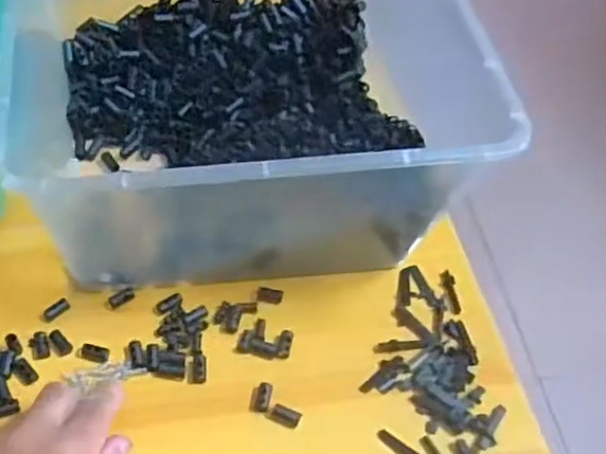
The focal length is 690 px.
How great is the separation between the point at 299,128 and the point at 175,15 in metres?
0.15

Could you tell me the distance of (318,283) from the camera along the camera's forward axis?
1.671 ft

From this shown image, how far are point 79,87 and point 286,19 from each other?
0.18m

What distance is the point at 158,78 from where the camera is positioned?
0.58 meters

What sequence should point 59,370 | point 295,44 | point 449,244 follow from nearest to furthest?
point 59,370
point 449,244
point 295,44

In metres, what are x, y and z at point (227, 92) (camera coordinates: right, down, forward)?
(-0.065, -0.109, 0.584)

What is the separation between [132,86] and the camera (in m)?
0.57

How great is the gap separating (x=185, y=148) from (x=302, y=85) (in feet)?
0.35

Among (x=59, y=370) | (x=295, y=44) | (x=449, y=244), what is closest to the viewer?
(x=59, y=370)

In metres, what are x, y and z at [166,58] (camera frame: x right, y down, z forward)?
(-0.115, -0.138, 0.582)

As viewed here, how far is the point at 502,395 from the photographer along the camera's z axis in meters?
0.47

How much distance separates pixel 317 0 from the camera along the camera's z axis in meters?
0.62

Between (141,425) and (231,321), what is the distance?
9.9 centimetres

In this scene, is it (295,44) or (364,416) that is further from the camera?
(295,44)

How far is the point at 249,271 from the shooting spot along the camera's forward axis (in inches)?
19.88

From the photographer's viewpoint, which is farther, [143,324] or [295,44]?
[295,44]

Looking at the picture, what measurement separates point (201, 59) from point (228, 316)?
0.752ft

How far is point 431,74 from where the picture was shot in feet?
1.69

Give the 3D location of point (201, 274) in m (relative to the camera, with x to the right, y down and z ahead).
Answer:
(-0.074, 0.035, 0.497)

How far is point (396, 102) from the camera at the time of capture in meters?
0.57

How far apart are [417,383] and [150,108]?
0.991ft

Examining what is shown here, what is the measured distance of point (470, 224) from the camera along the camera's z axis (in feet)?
4.03

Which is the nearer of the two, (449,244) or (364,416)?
(364,416)
